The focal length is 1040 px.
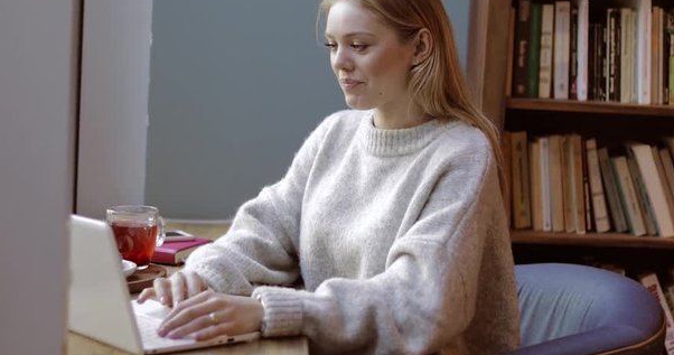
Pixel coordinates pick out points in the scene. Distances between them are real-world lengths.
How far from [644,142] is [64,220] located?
99.2 inches

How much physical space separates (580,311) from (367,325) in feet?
1.99

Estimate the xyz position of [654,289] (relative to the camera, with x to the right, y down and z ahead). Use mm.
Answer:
(845, 298, 2771)

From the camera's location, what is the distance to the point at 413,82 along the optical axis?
163 centimetres

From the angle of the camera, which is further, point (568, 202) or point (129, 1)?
point (568, 202)

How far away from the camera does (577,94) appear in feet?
8.67

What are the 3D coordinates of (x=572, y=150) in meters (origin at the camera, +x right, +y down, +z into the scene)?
(0.61, -0.07, 2.70)

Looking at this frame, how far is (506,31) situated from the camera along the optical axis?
254 cm

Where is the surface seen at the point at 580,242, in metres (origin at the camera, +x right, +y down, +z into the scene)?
(0.62, 0.17, 2.65)

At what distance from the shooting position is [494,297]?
1.64 metres

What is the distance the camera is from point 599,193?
8.90ft

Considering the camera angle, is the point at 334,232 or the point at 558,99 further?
the point at 558,99

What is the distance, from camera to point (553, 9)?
2.64 meters

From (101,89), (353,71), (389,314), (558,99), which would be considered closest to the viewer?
(389,314)

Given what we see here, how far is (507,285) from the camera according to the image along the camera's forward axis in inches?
63.8

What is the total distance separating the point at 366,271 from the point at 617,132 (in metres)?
1.52

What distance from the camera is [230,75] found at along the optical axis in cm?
272

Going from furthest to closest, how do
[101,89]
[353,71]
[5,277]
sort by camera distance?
[101,89]
[353,71]
[5,277]

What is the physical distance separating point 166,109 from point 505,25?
892 mm

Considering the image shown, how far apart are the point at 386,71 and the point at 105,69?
1.90ft

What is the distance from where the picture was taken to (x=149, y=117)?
2.69 metres

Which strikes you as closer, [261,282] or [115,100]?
[261,282]

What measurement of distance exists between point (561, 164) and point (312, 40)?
72cm
